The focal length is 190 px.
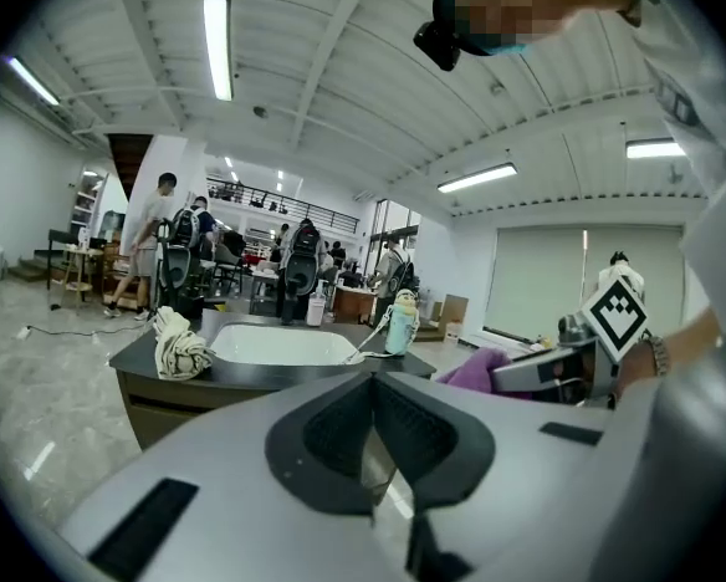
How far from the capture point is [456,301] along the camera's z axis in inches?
152.10

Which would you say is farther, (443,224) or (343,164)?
(443,224)

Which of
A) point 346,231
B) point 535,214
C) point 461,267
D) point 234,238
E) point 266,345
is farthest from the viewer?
point 346,231

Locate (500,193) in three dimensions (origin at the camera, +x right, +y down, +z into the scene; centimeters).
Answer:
(240.2, -168.1, 258.7)

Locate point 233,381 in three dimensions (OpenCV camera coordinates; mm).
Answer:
(-245, 173, 298)

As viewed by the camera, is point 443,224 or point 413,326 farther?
point 443,224

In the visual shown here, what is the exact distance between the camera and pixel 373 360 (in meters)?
0.553

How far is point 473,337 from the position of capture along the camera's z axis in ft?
11.451

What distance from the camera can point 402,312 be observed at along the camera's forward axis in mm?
595

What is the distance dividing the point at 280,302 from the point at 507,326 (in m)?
3.817

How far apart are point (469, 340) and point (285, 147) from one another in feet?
16.007

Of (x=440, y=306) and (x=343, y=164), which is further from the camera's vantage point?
(x=440, y=306)

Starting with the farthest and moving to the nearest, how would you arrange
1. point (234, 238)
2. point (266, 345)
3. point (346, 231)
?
1. point (346, 231)
2. point (234, 238)
3. point (266, 345)

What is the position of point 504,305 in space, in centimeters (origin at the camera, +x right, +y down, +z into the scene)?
(269.5, 30.3, 309.6)

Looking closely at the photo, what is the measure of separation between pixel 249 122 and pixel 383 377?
3.410 m

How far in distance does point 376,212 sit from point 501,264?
369.2 cm

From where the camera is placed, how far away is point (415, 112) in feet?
4.963

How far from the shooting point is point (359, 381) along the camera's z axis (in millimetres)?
100

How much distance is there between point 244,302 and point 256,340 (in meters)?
2.577

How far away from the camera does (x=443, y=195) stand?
3.253m

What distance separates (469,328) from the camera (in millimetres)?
3611

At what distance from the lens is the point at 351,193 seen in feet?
16.404

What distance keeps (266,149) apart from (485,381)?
3.454m
